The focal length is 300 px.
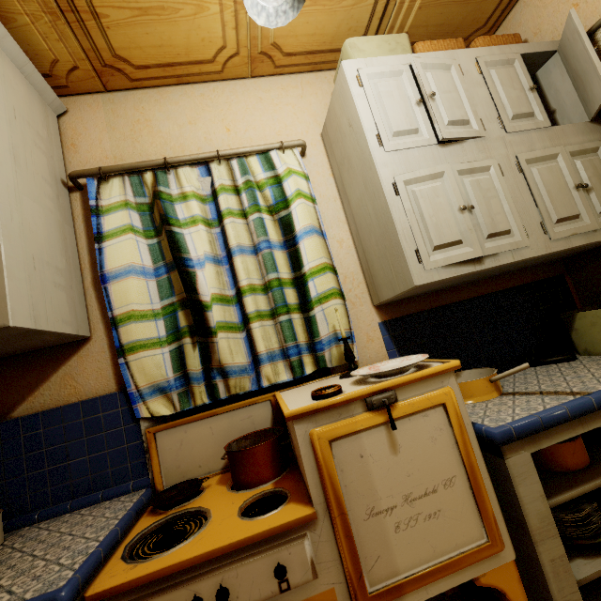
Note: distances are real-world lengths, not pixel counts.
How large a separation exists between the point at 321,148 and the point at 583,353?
185cm

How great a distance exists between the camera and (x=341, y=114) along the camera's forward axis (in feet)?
5.05

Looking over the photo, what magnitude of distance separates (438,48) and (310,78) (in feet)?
2.47

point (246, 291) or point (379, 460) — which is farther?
point (246, 291)

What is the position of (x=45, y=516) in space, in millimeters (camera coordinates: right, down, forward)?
(-1077, 914, 1270)

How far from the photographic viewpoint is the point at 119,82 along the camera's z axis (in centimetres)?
170

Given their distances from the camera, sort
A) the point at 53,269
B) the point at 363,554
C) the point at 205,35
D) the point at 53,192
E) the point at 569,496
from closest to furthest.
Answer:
the point at 363,554
the point at 569,496
the point at 53,269
the point at 53,192
the point at 205,35

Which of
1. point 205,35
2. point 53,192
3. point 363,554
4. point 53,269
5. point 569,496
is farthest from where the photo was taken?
point 205,35

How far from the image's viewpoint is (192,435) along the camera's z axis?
1404mm

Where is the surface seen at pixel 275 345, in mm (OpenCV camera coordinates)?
(-127, 228, 1533)

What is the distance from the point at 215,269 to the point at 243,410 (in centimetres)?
72

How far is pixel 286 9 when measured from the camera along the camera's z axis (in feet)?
3.23

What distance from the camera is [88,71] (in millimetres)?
1601

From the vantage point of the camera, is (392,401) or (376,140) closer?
(392,401)

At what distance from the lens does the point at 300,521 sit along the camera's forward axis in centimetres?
85

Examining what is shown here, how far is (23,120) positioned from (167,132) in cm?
64

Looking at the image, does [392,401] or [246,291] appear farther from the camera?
[246,291]

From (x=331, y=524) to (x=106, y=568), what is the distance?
655 mm

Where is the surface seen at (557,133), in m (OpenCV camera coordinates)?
(1.28, -0.83, 1.50)

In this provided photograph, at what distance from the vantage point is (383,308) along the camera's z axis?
1708mm

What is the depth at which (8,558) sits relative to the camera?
100 cm

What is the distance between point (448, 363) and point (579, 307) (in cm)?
154

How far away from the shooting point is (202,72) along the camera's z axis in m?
1.77
